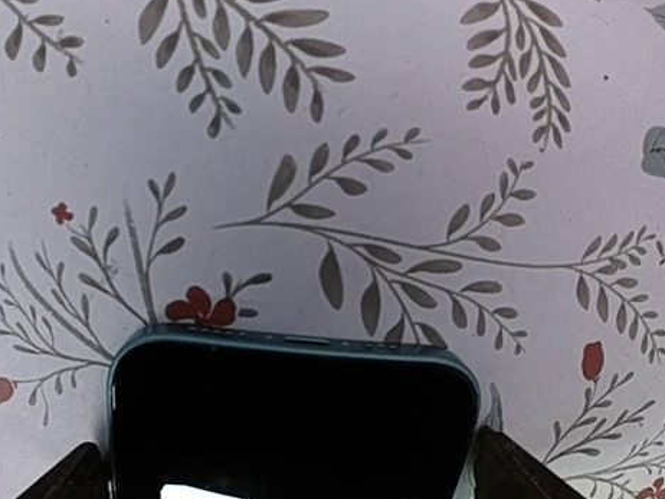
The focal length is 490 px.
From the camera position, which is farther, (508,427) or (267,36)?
(508,427)

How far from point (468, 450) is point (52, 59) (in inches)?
4.59

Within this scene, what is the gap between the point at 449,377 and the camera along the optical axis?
0.298 feet

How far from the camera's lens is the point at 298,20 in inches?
3.06

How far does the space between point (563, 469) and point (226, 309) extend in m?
0.091

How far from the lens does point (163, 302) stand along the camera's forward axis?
0.283 ft

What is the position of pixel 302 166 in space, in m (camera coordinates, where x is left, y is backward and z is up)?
(0.005, -0.083, 0.014)

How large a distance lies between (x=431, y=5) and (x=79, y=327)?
0.090 m

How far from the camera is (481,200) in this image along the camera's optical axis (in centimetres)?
8.8

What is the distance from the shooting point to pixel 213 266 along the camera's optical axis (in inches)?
3.38

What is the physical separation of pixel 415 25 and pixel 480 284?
0.162ft

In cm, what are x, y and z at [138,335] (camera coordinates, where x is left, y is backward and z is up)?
(3.5, -8.5, -1.6)

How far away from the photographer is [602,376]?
0.101 metres

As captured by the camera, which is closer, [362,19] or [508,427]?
[362,19]

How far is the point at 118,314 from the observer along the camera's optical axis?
86 mm

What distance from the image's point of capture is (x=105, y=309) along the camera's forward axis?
0.085 meters

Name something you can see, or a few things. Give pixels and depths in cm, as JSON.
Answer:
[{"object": "phone", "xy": [298, 409], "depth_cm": 8.9}]
